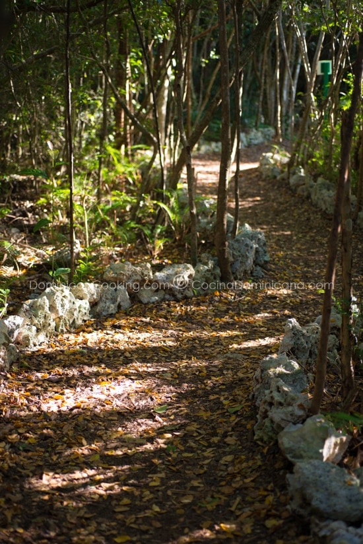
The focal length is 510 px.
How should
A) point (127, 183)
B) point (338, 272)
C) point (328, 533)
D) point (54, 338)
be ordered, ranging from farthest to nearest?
point (127, 183), point (338, 272), point (54, 338), point (328, 533)

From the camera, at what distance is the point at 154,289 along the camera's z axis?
18.5ft

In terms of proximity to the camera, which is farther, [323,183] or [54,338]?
[323,183]

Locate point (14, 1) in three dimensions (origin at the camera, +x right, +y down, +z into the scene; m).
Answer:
(-1.45, -2.36, 4.45)

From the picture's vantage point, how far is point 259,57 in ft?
59.9

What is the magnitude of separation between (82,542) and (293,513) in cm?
103

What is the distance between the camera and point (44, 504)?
8.82ft

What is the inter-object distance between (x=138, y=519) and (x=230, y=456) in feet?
2.38

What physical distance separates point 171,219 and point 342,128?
14.4ft

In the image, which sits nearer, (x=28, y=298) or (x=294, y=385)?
(x=294, y=385)

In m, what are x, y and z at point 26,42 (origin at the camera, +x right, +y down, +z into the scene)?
(-1.87, -2.76, 6.14)

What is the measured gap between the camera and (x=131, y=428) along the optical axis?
3.44 meters

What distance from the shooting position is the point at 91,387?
12.7ft

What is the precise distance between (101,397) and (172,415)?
548mm

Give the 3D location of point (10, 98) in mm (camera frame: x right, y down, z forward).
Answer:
(-2325, -2352, 6930)

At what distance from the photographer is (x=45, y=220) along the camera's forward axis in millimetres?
4922

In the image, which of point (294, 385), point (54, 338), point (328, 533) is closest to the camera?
point (328, 533)

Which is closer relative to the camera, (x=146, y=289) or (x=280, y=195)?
(x=146, y=289)

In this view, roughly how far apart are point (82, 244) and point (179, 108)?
213 centimetres

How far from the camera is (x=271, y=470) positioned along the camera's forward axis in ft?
9.53

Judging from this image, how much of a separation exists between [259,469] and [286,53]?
9663 millimetres

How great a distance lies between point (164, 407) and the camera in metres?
3.69

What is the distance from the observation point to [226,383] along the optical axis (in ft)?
13.2
